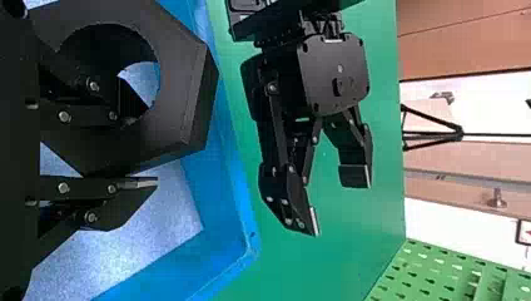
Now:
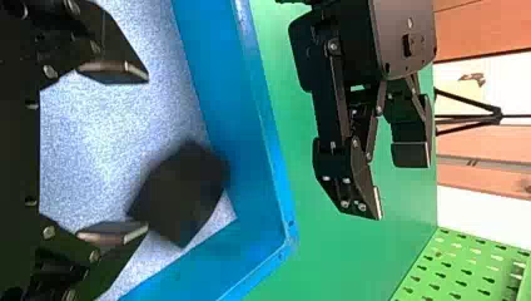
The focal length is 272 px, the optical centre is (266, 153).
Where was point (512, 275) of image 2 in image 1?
[470, 283]
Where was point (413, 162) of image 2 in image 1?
[355, 183]
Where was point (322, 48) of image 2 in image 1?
[263, 89]
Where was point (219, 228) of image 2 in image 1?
[186, 240]
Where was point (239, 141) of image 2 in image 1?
[204, 157]
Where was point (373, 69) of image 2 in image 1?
[305, 107]
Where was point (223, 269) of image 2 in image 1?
[186, 278]
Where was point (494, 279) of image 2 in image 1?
[453, 287]
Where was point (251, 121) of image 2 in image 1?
[213, 139]
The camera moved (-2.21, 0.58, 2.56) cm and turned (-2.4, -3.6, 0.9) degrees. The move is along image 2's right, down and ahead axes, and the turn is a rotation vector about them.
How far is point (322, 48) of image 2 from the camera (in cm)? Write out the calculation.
Match in image 1: (263, 89)
Lens distortion: small
Without the rotation = (263, 89) rotated by (2.4, 3.6, -0.9) degrees = (279, 77)
Disparity in x = 279 - 322 = -43 px
Pixels from centre = 279 - 266 = 13 px
Depth = (focal length · move right - pixels from centre · move ahead) / disparity = (272 · (-2.21) - 13 · 2.56) / (-43) = (-601.12 - 33.28) / (-43) = -634.4 / (-43) = 14.8 cm
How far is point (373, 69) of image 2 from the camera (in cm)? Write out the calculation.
Match in image 1: (305, 107)
Lens distortion: small
Without the rotation = (305, 107) rotated by (2.4, 3.6, -0.9) degrees = (322, 94)
Disparity in x = 322 - 373 = -51 px
Pixels from centre = 322 - 266 = 56 px
Depth = (focal length · move right - pixels from centre · move ahead) / disparity = (272 · (-2.21) - 56 · 2.56) / (-51) = (-601.12 - 143.36) / (-51) = -744.48 / (-51) = 14.6 cm
